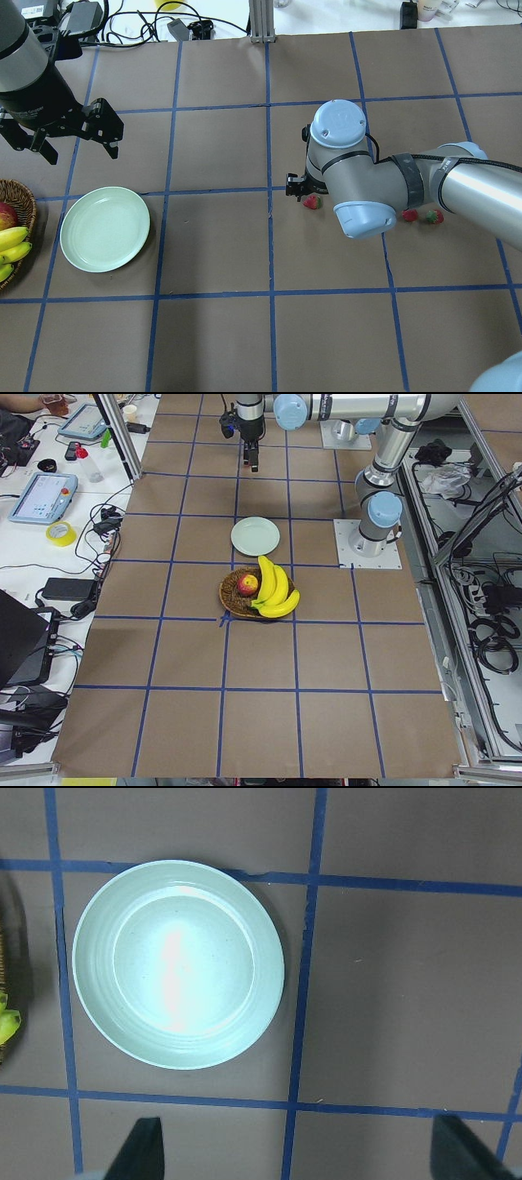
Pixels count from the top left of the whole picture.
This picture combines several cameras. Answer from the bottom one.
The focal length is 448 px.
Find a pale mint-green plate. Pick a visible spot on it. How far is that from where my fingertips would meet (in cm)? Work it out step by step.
Where the fingertips would meet: at (296, 1125), depth ≈ 15.9 cm
Pale mint-green plate: at (179, 962), depth ≈ 42.9 cm
Ahead = object depth - fingertip depth = 42.9 - 15.9 = 27.0 cm
Right of the fingertips ≈ -9.3 cm
Down from the fingertips ≈ -9.0 cm
Distance = sqrt(ahead^2 + right^2 + down^2) = sqrt(27.0^2 + (-9.3)^2 + (-9.0)^2) = 29.9 cm
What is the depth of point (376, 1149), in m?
0.502
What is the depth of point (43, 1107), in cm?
48.7
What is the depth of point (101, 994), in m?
0.430
